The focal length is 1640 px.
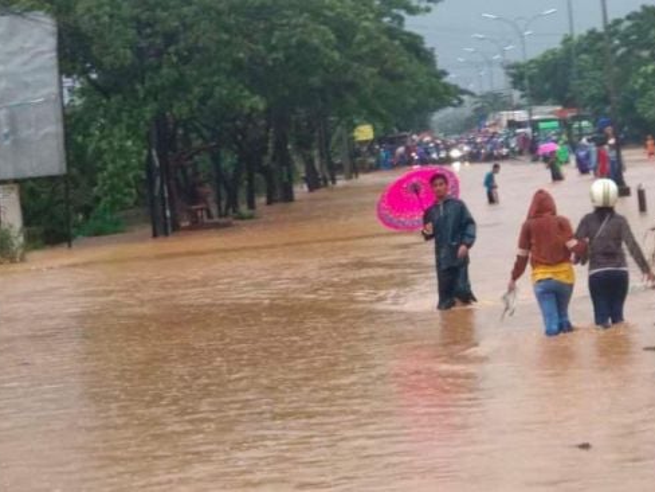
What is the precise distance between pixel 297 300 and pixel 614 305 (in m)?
7.36

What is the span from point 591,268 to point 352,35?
34.9 metres

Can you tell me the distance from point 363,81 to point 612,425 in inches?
1620

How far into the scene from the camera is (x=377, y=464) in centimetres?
944

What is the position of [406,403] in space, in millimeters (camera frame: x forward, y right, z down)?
(11632, 557, 1119)

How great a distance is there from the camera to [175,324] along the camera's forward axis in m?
19.5

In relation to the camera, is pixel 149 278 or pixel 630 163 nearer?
pixel 149 278

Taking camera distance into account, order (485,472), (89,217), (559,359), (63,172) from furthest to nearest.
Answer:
1. (89,217)
2. (63,172)
3. (559,359)
4. (485,472)

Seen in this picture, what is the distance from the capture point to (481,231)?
32537mm

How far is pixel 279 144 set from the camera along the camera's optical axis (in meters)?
60.4

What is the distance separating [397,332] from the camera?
654 inches

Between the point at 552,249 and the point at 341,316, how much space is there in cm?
488

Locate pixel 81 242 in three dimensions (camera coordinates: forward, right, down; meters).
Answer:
(43.74, -6.54, -0.09)

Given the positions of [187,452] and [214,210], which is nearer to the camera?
[187,452]

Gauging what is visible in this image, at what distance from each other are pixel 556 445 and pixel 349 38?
131 feet

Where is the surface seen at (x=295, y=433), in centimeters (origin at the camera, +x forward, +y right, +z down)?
(1083, -21, 124)

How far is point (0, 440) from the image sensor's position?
11590 millimetres

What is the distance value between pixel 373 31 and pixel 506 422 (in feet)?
132

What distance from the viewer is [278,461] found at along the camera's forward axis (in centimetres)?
981

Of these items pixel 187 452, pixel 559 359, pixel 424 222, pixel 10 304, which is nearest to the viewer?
pixel 187 452

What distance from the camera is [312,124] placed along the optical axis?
70092 millimetres

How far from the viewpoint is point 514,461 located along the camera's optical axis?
907 cm

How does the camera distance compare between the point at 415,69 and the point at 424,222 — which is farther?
the point at 415,69
